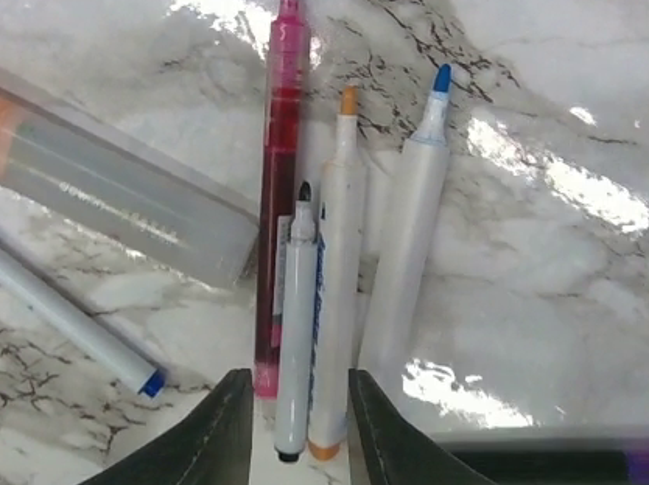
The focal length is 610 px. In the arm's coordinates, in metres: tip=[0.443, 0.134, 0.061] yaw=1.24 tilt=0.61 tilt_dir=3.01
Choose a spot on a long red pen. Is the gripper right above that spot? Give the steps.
Long red pen: pixel (291, 34)
Spot straight below the gripper: (320, 338)
Gap right in the image: about -0.007 m
Gap up in the image: about 0.084 m
Image right, in the arm's axes = (cos(yaw), sin(yaw)) = (cos(1.24), sin(1.24)) = (0.325, 0.946)
Image up, in the arm's axes = (-sin(yaw), cos(yaw)) = (-0.946, 0.325)
Move = gap right * image right + gap up * image up = -0.007 * (0.325, 0.946) + 0.084 * (-0.946, 0.325) = (-0.082, 0.021) m
Goal = tip + move = (0.443, 0.134) + (-0.082, 0.021) = (0.361, 0.155) m
Length of the move = sqrt((-0.082)^2 + 0.021^2) = 0.085 m
Lined up (within 0.02 m)? 0.085 >= 0.02, so no
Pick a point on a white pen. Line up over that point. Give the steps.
White pen: pixel (301, 249)
Spot straight below the gripper: (320, 338)
Gap right in the image: about -0.005 m
Gap up in the image: about 0.027 m
Image right, in the arm's axes = (cos(yaw), sin(yaw)) = (cos(1.24), sin(1.24)) = (0.325, 0.946)
Image up, in the arm's axes = (-sin(yaw), cos(yaw)) = (-0.946, 0.325)
Move = gap right * image right + gap up * image up = -0.005 * (0.325, 0.946) + 0.027 * (-0.946, 0.325) = (-0.027, 0.004) m
Goal = tip + move = (0.443, 0.134) + (-0.027, 0.004) = (0.416, 0.138) m
Length of the move = sqrt((-0.027)^2 + 0.004^2) = 0.027 m
Lined up already (within 0.02 m)? 0.027 >= 0.02, so no
